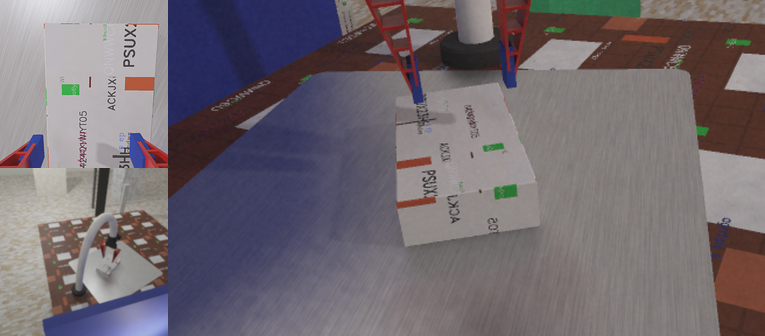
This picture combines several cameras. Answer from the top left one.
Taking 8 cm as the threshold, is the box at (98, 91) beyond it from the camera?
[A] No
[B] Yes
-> B
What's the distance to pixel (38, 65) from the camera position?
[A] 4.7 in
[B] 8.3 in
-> B
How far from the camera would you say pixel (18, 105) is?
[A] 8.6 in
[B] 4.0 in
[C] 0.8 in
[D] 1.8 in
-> A
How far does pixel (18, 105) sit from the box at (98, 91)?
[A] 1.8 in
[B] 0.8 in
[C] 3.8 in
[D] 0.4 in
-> C
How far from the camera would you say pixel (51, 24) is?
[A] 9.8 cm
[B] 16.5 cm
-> B
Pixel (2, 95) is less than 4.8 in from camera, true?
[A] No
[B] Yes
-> A
